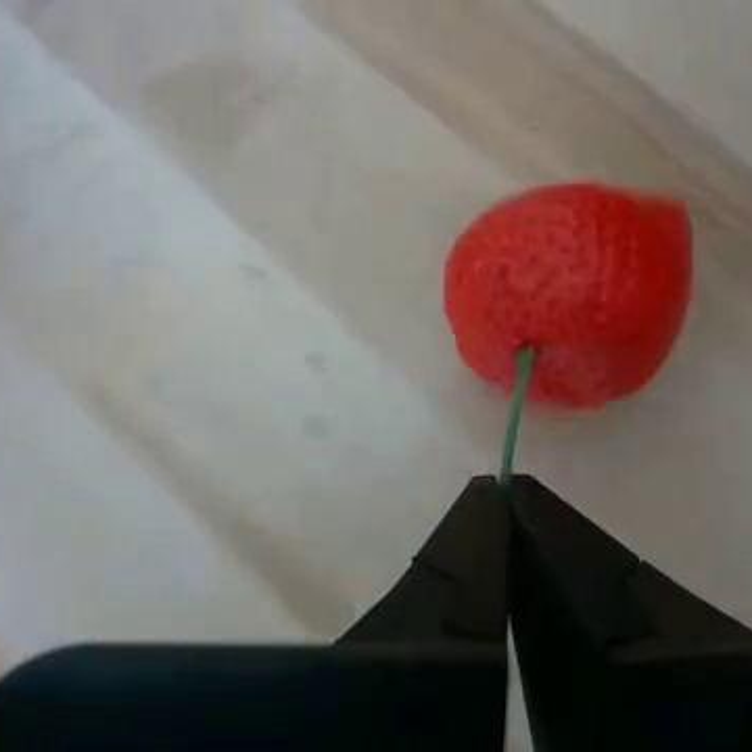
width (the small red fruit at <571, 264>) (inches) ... 1.5
